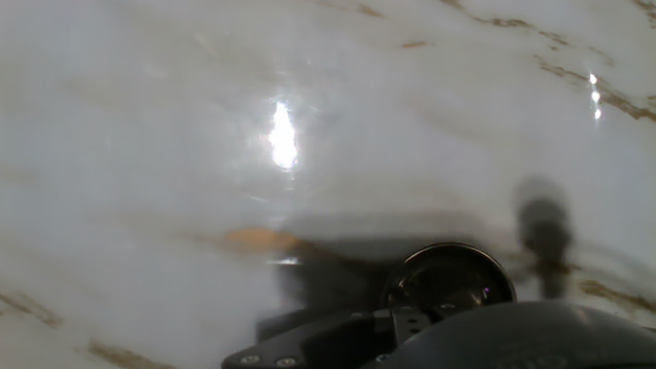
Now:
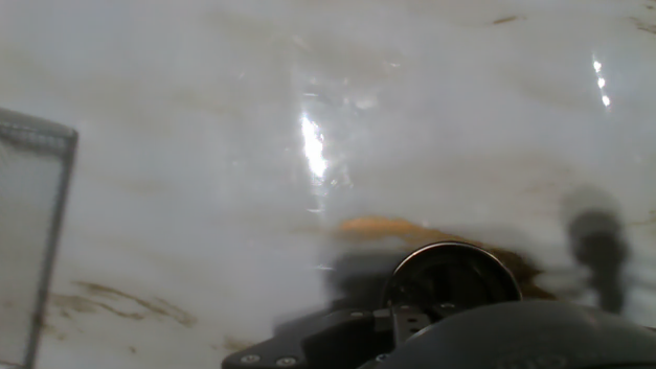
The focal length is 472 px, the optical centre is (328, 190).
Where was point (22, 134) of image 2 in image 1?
out of view
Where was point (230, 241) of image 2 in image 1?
[107, 241]
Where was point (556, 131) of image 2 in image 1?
[451, 160]
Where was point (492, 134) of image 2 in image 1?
[390, 157]
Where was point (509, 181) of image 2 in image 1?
[401, 205]
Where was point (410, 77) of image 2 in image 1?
[315, 90]
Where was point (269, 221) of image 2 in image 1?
[152, 223]
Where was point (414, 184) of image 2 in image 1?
[308, 199]
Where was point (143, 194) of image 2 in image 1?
[16, 183]
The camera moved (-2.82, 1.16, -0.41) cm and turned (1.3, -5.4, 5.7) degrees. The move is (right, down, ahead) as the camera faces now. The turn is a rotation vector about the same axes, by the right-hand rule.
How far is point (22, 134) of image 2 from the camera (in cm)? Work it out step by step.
Match in image 1: out of view, so can't triangulate
Depth ≈ 21.9 cm
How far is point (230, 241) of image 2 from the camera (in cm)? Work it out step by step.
Match in image 1: (107, 241)
Lens distortion: small
Corrected for the turn = (107, 241) rotated by (-1.3, 5.4, -5.7) degrees = (165, 269)
Parallax in x = 165 - 230 = -65 px
Pixels from centre = 165 - 328 = -163 px
Depth = (focal length × move right - pixels from centre × move ahead) / parallax = (472 × (-2.82) - (-163) × (-0.41)) / (-65) = (-1331.04 - 66.83) / (-65) = -1397.87 / (-65) = 21.5 cm
